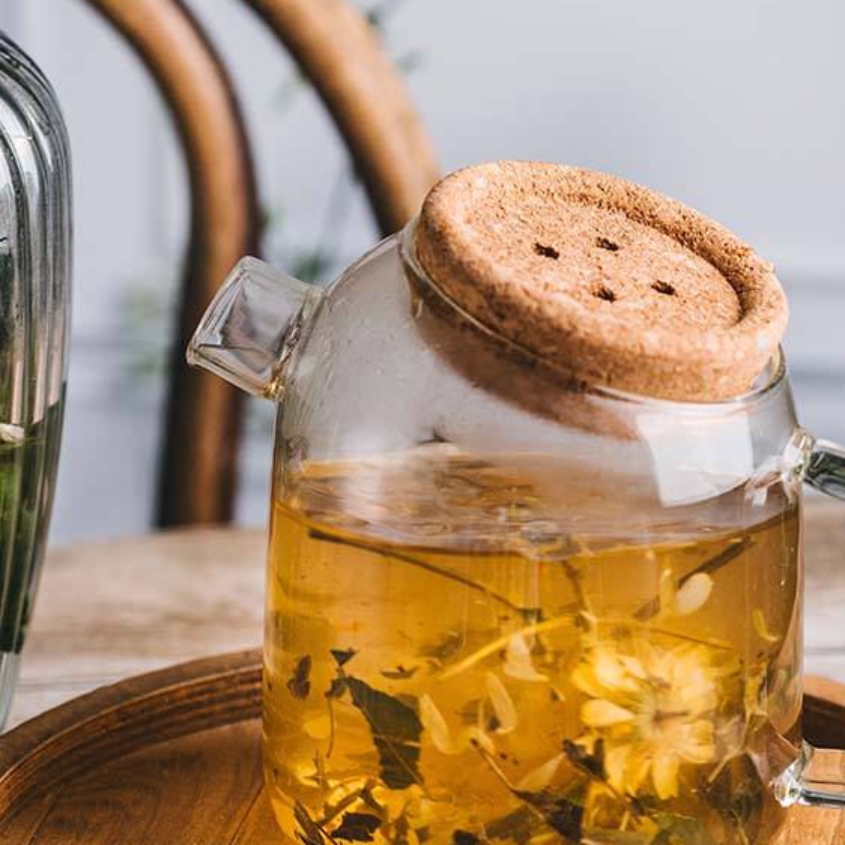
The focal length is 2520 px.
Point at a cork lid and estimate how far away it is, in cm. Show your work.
Pixel: (602, 280)
Opposite edges: (421, 211), (776, 346)
Span in the image = √((776 - 421)² + (346 - 211)²) = 380 px
Real span ≈ 8.9 cm
Depth = focal length × real span / span in the image = 2520 × 8.9 / 380 = 59.0 cm
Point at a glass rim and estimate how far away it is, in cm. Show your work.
Pixel: (587, 388)
Opposite edges: (400, 256), (752, 406)
Span in the image = √((752 - 400)² + (406 - 256)²) = 383 px
Real span ≈ 9.2 cm
Depth = focal length × real span / span in the image = 2520 × 9.2 / 383 = 60.5 cm
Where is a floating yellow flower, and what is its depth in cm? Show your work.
Pixel: (648, 713)
Opposite edges: (635, 644), (668, 797)
Span in the image = √((668 - 635)² + (797 - 644)²) = 157 px
Real span ≈ 3.7 cm
Depth = focal length × real span / span in the image = 2520 × 3.7 / 157 = 59.4 cm
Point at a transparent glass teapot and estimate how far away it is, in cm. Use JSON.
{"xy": [545, 609], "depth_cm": 58.1}
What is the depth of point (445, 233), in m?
0.584
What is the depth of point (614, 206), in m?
0.638
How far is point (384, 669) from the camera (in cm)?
59.1
